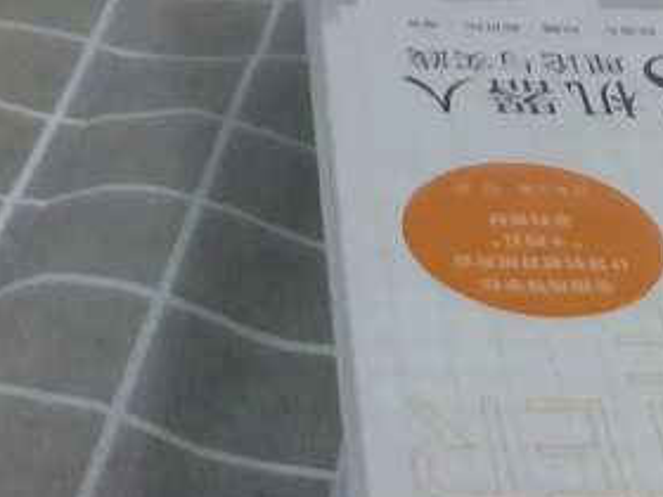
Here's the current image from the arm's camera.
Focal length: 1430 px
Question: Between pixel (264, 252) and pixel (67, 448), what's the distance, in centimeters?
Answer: 8.0cm.

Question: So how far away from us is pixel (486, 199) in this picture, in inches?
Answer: 11.4in.

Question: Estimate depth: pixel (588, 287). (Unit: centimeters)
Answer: 26.8cm.

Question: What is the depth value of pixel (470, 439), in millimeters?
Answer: 234mm.

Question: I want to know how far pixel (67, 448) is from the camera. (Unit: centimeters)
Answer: 29.2cm.

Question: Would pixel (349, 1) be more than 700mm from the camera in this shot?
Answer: No.

